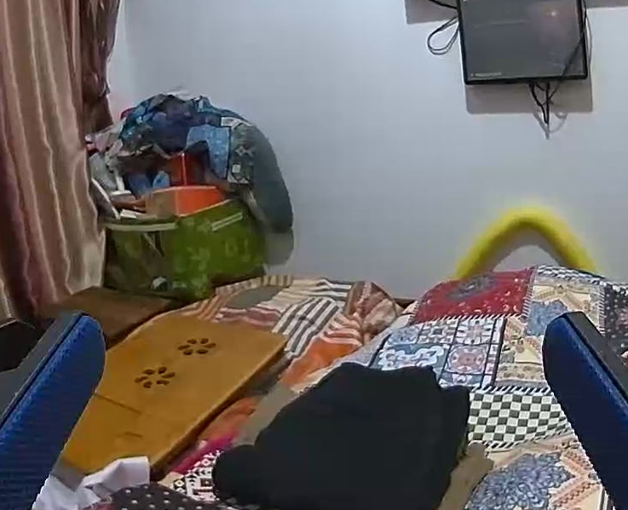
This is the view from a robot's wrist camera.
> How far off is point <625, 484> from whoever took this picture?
I'd estimate 0.08 meters.
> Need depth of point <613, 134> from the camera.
Roughly 1.41 meters.
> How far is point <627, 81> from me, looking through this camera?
About 1.33 meters from the camera.
